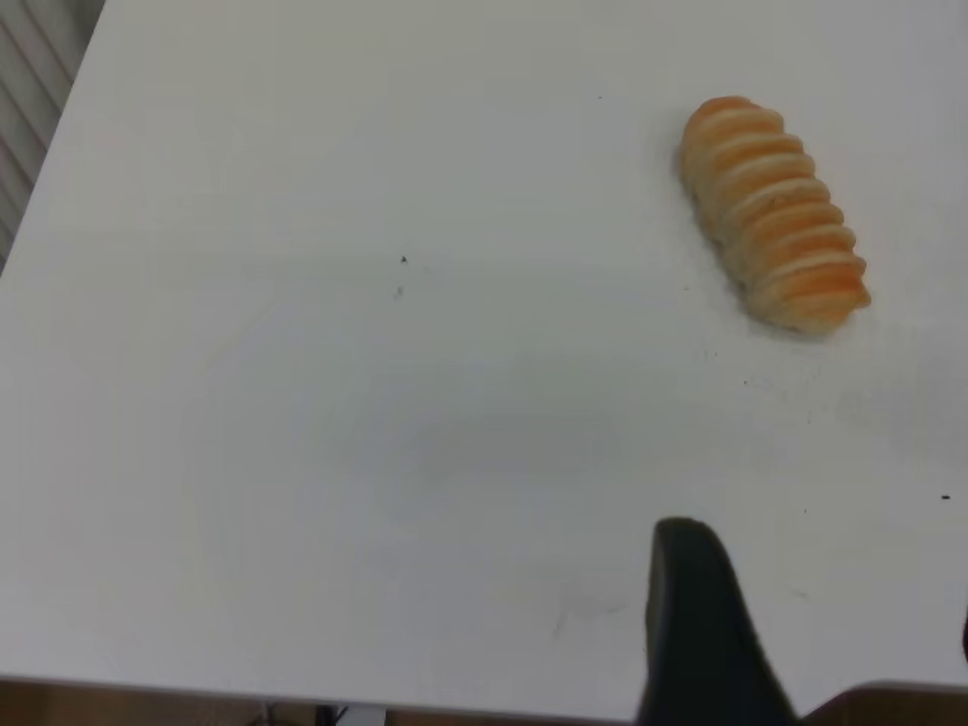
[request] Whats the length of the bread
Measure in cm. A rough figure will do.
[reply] The real-world length of the bread comes to approximately 15 centimeters.
